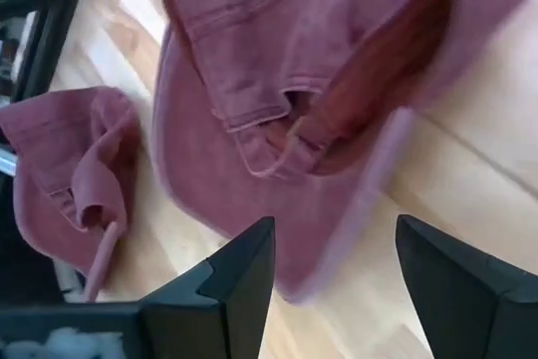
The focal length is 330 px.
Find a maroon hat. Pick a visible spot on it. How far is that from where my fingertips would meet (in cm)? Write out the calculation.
Where the fingertips would meet: pixel (343, 233), depth ≈ 10.9 cm
Maroon hat: pixel (70, 129), depth ≈ 32.7 cm
Forward = object depth - fingertip depth = 32.7 - 10.9 = 21.8 cm
Right of the fingertips ≈ -25.7 cm
Down from the fingertips ≈ -6.9 cm
Total distance = √(forward² + right² + down²) = √(21.8² + (-25.7)² + (-6.9)²) = 34.4 cm
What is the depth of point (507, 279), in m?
0.064
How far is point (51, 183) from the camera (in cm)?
32.7
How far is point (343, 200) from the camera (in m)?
0.174
